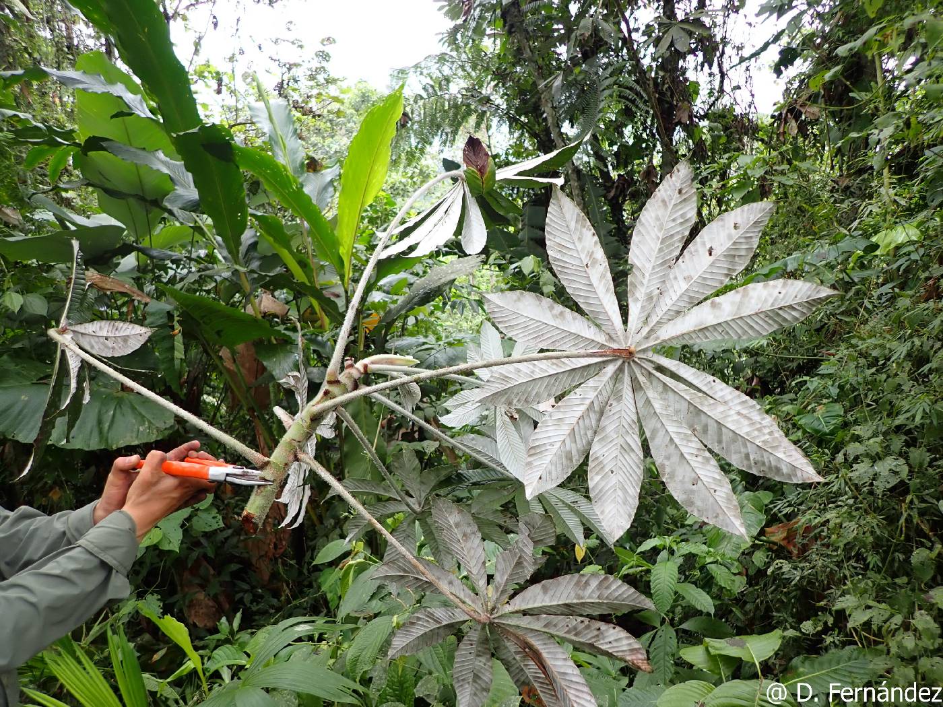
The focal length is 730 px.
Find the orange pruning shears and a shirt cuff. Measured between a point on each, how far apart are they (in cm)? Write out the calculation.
Orange pruning shears: pixel (213, 471), depth ≈ 107.3 cm
Shirt cuff: pixel (113, 541), depth ≈ 109.8 cm
Difference in the image plane ≈ 19.3 cm
Depth difference = 109.8 − 107.3 = 2.5 cm
Straight-line distance = √(difference in the image plane² + depth difference²) = √(19.3² + 2.5²) = 19.5 cm
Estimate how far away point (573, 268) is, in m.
0.95
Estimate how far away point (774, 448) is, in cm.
81.4
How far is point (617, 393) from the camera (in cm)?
92.3
